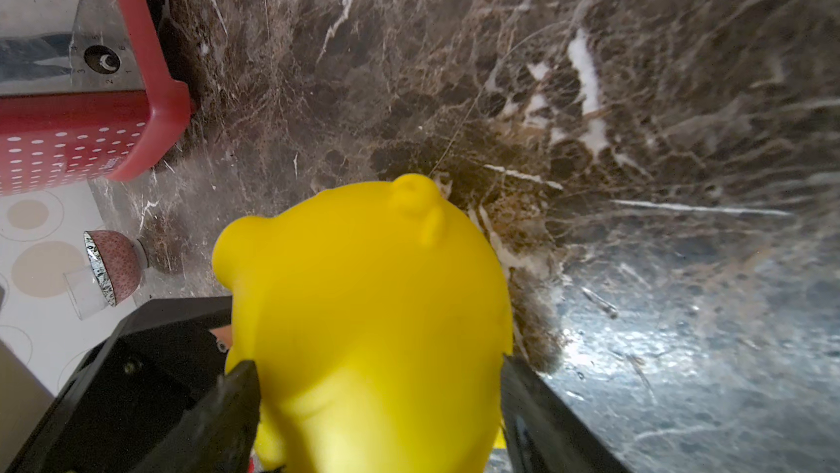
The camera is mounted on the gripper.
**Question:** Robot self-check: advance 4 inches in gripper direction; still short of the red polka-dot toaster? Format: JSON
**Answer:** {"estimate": true}

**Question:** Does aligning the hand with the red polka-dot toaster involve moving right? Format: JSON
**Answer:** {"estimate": false}

